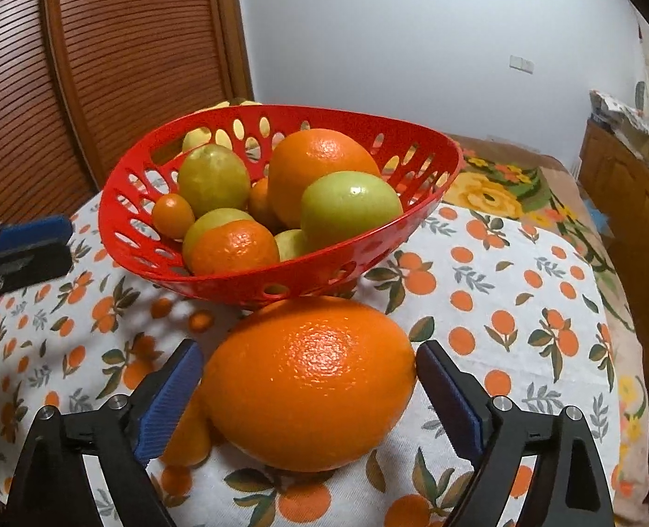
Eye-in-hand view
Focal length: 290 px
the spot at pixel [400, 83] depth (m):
1.621
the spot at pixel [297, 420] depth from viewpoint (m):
0.086
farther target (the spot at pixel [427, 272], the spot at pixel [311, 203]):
spot at pixel [427, 272]
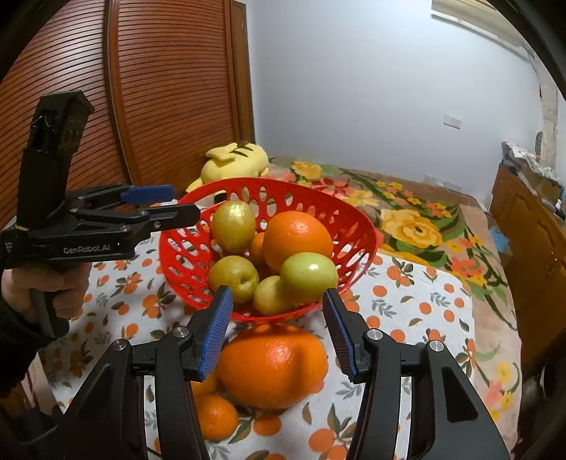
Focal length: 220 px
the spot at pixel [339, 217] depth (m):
0.285
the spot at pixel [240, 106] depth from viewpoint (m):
1.145
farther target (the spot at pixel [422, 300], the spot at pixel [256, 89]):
spot at pixel [256, 89]
